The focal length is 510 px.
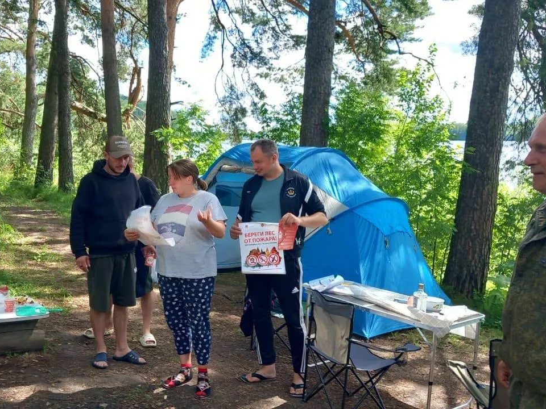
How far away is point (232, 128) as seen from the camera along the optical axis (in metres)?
15.6

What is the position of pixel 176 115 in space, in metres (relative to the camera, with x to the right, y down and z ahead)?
(-1.72, -1.59, 9.00)

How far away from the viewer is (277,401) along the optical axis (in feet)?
12.0

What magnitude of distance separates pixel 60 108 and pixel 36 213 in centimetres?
395

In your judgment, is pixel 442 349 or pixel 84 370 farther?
pixel 442 349

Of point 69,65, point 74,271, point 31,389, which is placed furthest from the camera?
point 69,65

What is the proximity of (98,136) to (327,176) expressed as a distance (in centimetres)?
1459

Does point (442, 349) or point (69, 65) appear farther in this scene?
point (69, 65)

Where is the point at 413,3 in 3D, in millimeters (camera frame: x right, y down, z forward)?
(2873, -4138, 10710)

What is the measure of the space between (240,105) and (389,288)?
1075 cm

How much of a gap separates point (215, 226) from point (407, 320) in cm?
154

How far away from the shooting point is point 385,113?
8.29 m

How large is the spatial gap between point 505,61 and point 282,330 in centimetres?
471

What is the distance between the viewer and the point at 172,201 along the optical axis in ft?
11.6

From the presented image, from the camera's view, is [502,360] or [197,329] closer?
[502,360]

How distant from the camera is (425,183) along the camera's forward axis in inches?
293

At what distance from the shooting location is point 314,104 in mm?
8626

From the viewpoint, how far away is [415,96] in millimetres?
7716

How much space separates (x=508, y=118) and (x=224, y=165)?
671 cm

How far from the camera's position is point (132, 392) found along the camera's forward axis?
3523 mm

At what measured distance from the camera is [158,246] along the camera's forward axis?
344cm

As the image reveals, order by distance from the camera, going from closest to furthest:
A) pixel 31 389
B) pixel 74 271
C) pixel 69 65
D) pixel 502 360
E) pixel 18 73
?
pixel 502 360
pixel 31 389
pixel 74 271
pixel 69 65
pixel 18 73

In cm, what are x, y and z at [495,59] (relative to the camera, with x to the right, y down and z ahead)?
(297, -194, 706)
